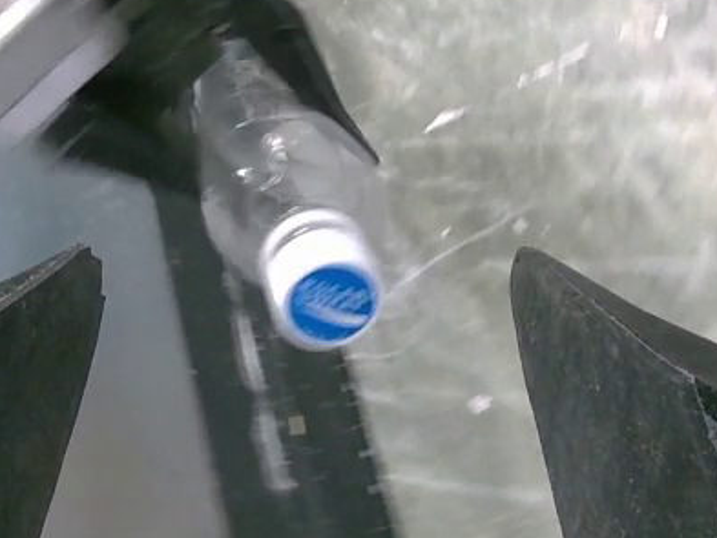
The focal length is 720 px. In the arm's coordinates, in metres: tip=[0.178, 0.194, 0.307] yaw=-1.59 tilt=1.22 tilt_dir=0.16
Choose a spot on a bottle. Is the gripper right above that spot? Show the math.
Bottle: at (294, 208)
Where the gripper would land: (394, 292)
Error right in the picture ≈ -0.029 m
Error up in the picture ≈ 0.025 m
Picture right, in the arm's axes = (cos(yaw), sin(yaw)) = (cos(-1.59), sin(-1.59)) = (-0.019, -1.000)
Picture up, in the arm's axes = (-sin(yaw), cos(yaw)) = (1.000, -0.019)
Move = error right × picture right + error up × picture up = -0.029 × (-0.019, -1.000) + 0.025 × (1.000, -0.019) = (0.026, 0.029) m
New position = tip + move = (0.178, 0.194) + (0.026, 0.029) = (0.204, 0.223) m
Distance to move = √(0.026² + 0.029²) = 0.039 m
Lined up (within 0.02 m)? 0.039 ≥ 0.02, so no
